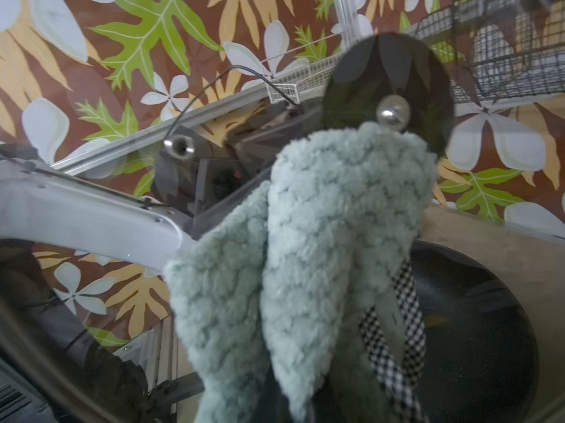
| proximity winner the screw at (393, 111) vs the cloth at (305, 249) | the cloth |
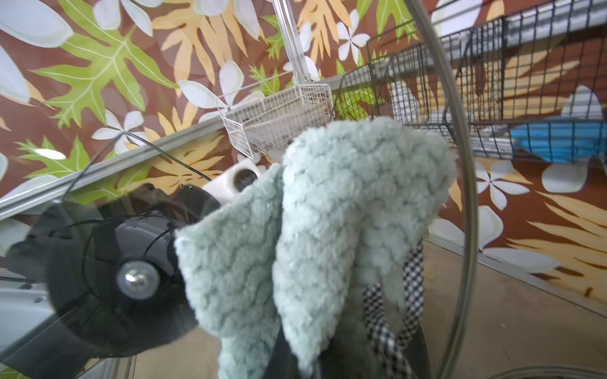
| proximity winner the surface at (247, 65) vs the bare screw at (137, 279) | the bare screw at (137, 279) |
